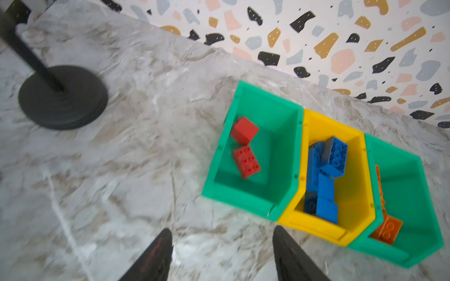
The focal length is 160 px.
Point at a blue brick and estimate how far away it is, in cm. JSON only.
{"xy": [333, 159], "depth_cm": 27.6}
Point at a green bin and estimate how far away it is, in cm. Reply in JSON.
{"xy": [277, 174], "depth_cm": 26.3}
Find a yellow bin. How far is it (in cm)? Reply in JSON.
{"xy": [354, 197], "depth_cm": 25.3}
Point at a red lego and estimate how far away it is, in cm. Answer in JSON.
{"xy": [246, 161], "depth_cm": 27.3}
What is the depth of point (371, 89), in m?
0.440
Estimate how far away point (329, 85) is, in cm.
45.4
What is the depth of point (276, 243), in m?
0.087
